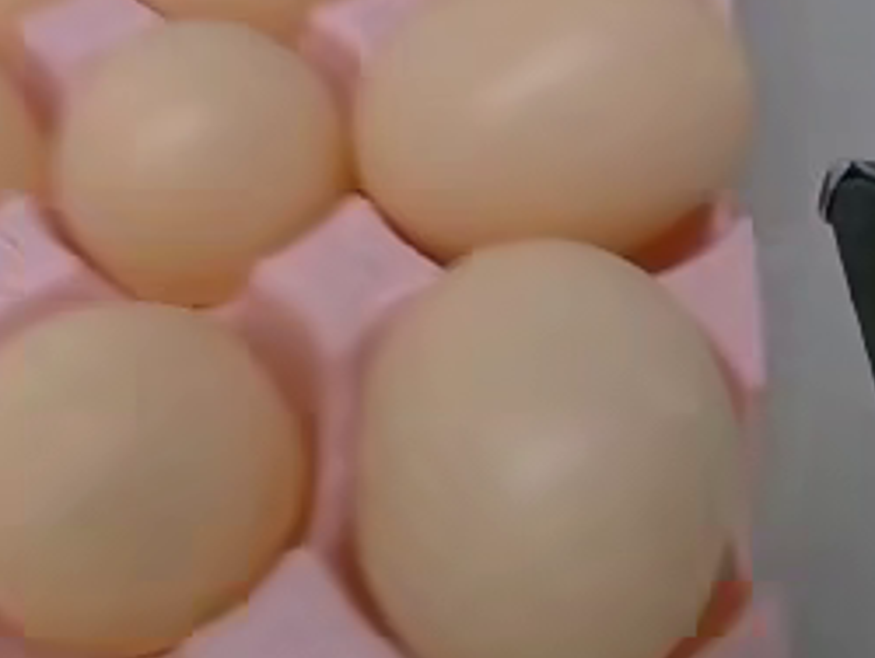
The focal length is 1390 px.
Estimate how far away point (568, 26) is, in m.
0.170
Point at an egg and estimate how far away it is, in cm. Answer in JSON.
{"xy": [554, 99], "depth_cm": 16.3}
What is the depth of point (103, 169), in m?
0.179
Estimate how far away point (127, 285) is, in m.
0.177
